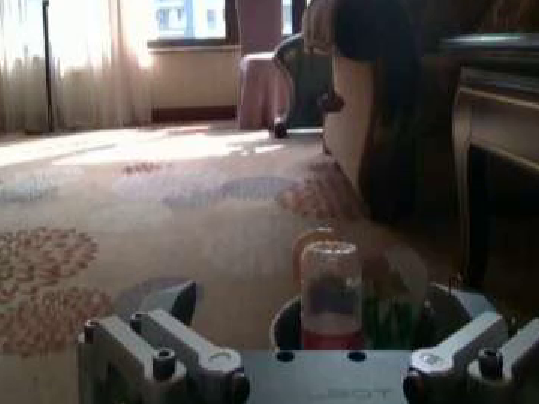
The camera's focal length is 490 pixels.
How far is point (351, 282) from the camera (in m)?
0.501
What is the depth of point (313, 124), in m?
3.503
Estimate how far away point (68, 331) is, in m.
1.179
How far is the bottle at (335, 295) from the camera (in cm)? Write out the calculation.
True span ≈ 6.3 cm
Opposite edges: (301, 295), (361, 295)
Span in pixels = 361 - 301 = 60 px
Distance = focal length * true span / span in pixels = 490 * 6.3 / 60 = 51.5 cm
